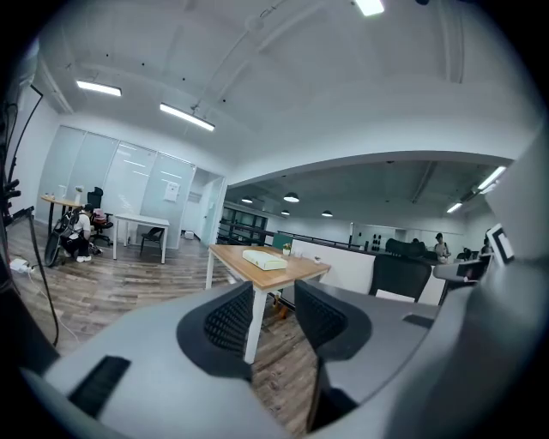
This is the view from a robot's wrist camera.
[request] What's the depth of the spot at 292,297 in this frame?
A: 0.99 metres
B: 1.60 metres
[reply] B
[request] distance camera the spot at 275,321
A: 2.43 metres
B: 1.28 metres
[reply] B
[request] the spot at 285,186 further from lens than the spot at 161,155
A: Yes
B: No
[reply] A
